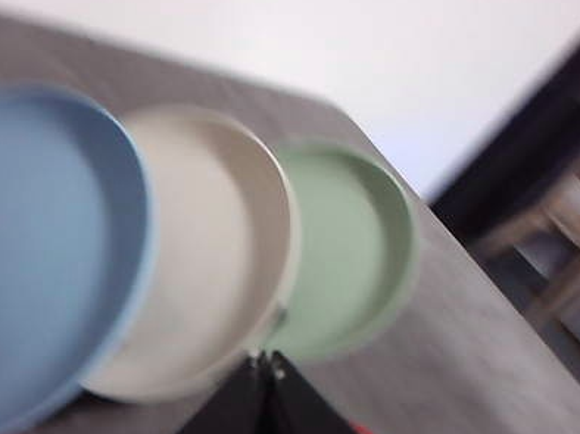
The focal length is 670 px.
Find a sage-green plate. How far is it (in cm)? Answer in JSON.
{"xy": [358, 222], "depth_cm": 58.4}
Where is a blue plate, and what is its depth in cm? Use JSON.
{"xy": [8, 209], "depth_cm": 38.3}
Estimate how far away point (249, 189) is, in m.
0.45
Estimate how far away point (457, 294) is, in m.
0.95
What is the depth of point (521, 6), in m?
1.26
